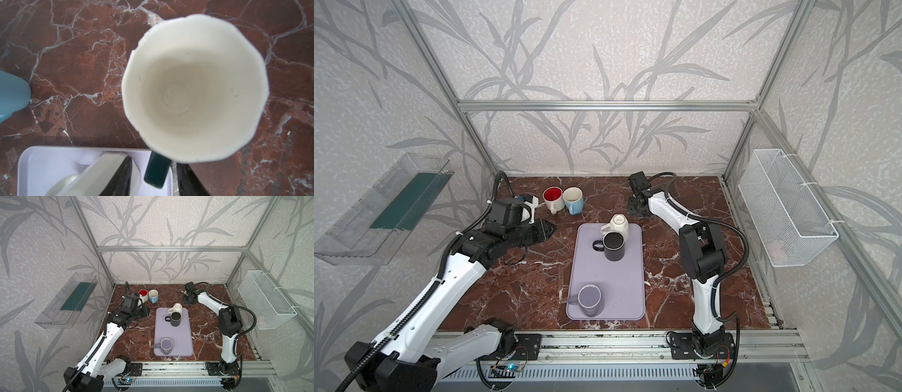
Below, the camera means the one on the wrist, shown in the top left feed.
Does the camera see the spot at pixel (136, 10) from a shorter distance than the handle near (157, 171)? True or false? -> false
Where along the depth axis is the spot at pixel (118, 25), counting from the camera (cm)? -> 19.4 cm
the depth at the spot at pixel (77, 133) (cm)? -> 19.8 cm
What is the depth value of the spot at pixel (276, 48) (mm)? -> 162 mm
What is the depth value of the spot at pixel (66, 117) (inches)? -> 8.0 in
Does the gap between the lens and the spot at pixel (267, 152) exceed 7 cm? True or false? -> true
